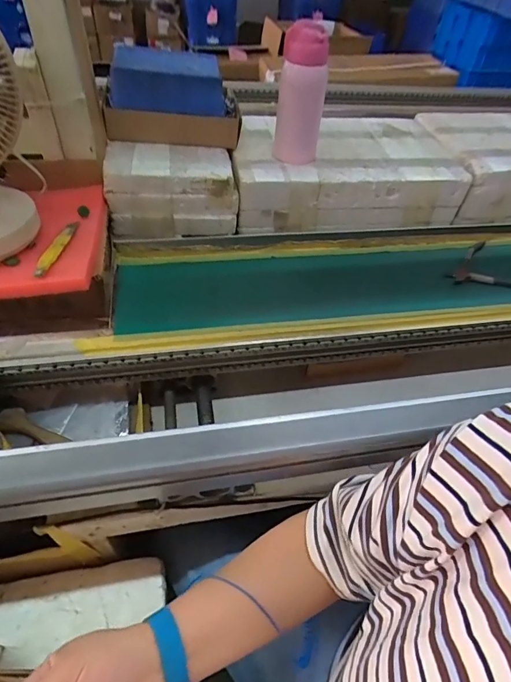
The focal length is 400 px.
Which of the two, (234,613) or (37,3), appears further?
(37,3)

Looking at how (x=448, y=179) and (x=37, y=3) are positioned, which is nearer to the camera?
(x=37, y=3)

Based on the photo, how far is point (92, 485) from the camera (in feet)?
1.239

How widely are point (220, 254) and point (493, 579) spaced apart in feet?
1.706

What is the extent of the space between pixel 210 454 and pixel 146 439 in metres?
0.065

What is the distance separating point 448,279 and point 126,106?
2.006 ft

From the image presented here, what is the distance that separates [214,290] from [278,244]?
0.432 feet

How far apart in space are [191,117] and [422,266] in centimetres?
45.4

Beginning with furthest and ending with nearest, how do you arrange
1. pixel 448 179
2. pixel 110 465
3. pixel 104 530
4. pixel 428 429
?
pixel 448 179 → pixel 104 530 → pixel 428 429 → pixel 110 465

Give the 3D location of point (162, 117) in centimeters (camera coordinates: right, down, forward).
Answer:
(-15.7, -37.4, 67.4)

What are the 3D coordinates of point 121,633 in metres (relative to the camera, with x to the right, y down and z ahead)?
(-0.101, 0.220, 0.303)

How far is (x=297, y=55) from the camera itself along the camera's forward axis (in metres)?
0.610

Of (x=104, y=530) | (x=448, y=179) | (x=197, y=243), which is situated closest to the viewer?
(x=104, y=530)

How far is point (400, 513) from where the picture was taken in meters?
0.291

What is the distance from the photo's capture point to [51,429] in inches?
19.45

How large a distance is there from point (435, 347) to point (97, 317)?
19.67 inches

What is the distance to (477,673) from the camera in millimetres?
196

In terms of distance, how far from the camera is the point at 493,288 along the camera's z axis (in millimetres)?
599

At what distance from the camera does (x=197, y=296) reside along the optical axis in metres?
0.605

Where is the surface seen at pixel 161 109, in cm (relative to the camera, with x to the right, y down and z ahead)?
(-16.4, -40.5, 70.3)

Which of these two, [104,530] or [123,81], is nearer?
[104,530]

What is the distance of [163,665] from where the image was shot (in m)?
0.294

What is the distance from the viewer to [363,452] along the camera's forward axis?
42.9 centimetres
